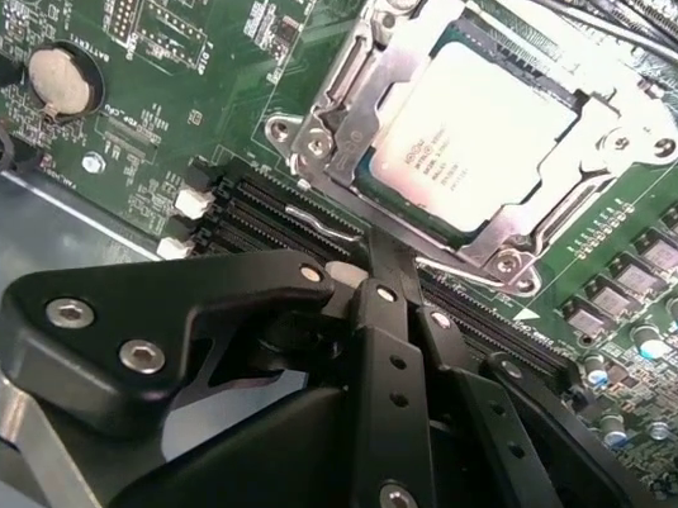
object width the cpu at column 474, row 139 (cm): 4.5
the cpu at column 474, row 139 distance to camera (cm): 13.9
